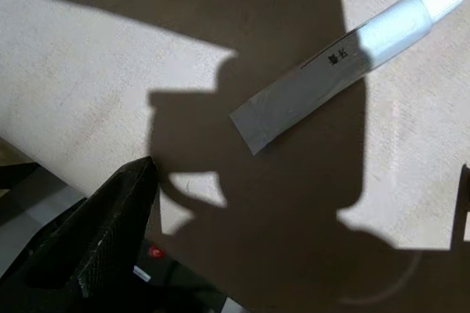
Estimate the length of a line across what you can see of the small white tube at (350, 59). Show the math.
Real size ≈ 1.2 cm
Edge pixels: (337, 40), (362, 76)
Size in pixels = √((362 − 337)² + (76 − 40)²) = 44 px
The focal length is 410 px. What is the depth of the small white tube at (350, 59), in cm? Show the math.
Distance from the camera = focal length × real size / size in pixels = 410 × 1.2 / 44 = 11.2 cm
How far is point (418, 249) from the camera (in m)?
0.136
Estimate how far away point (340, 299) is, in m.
0.139
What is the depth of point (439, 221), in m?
0.134
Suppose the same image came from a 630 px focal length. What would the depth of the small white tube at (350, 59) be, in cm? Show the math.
Distance from the camera = focal length × real size / size in pixels = 630 × 1.2 / 44 = 17.2 cm
